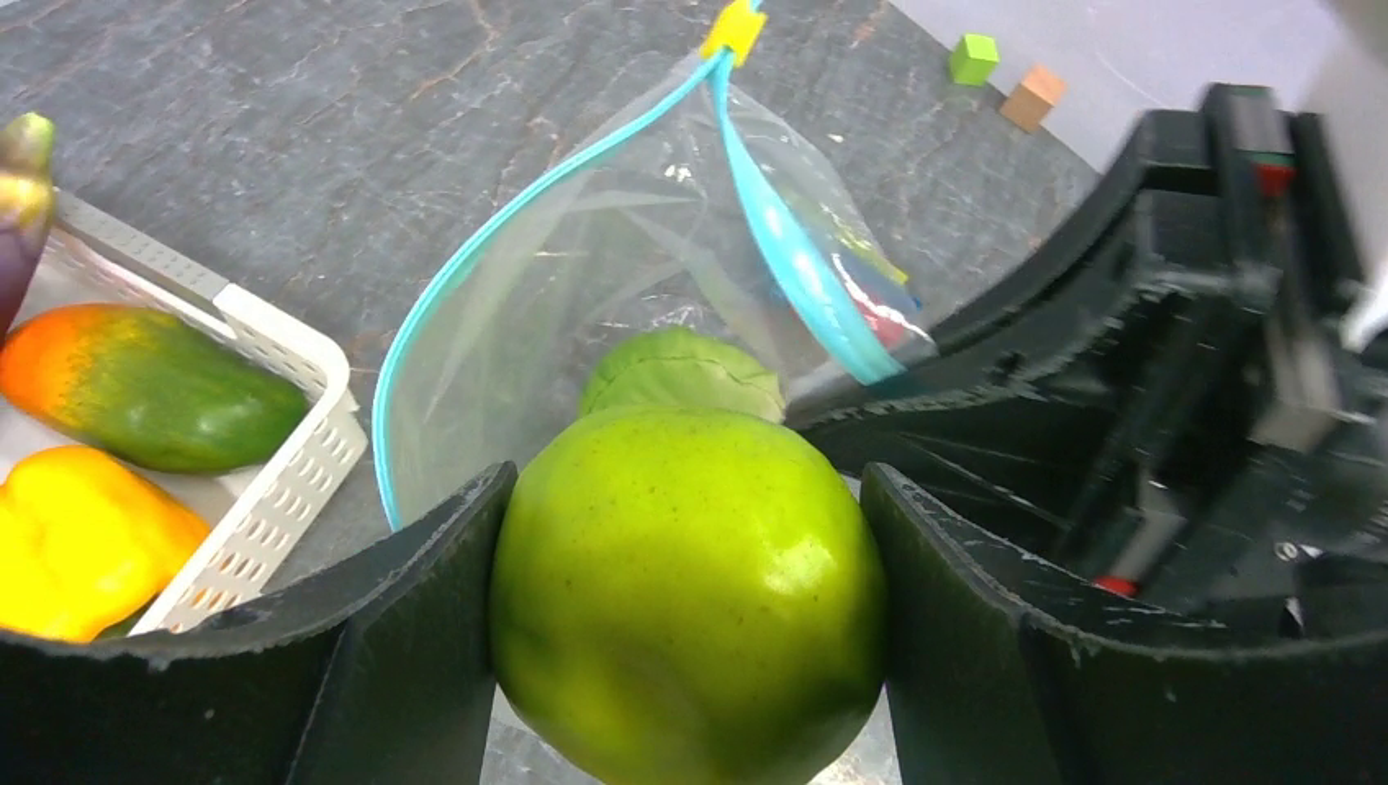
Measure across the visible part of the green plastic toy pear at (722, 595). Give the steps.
Physical span ≈ 6.3 cm
Endpoints: (490, 595), (883, 595)
Apparent span = 883 − 490 = 393 px
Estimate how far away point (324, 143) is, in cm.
40.8
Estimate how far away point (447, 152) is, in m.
0.422
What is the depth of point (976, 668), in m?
0.089
